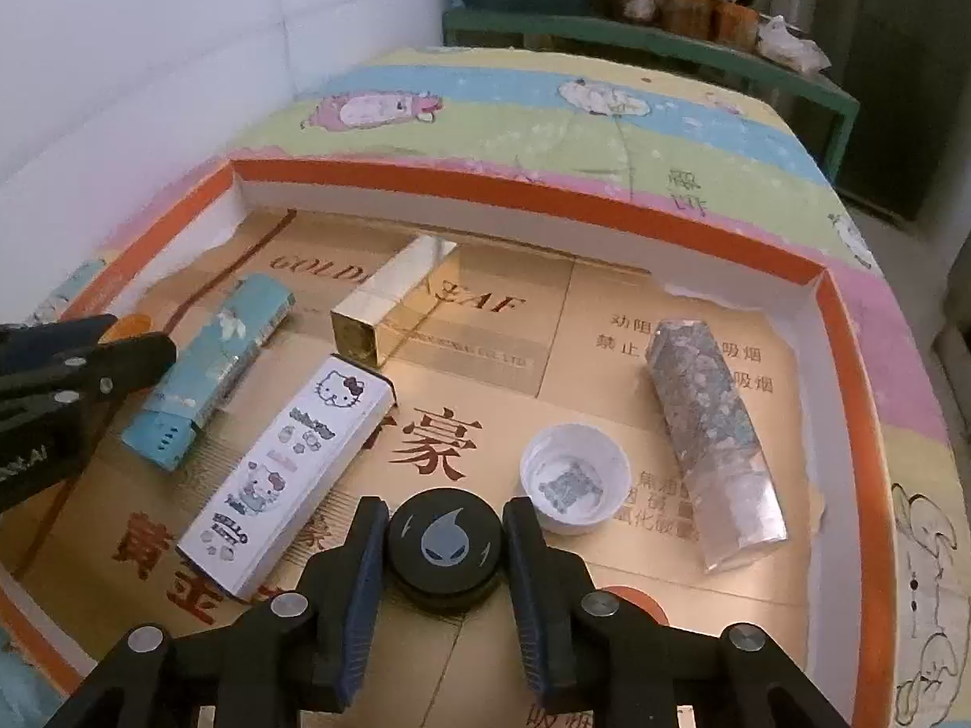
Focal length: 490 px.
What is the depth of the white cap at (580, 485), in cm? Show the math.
True span ~ 3.0 cm
Edge pixels: (544, 428), (604, 522)
Apparent span = sqrt((604 - 544)**2 + (522 - 428)**2) = 112 px
Distance = focal length * true span / apparent span = 490 * 3.0 / 112 = 13.1 cm
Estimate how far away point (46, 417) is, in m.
0.08
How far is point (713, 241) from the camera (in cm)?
17.4
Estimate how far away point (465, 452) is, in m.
0.14
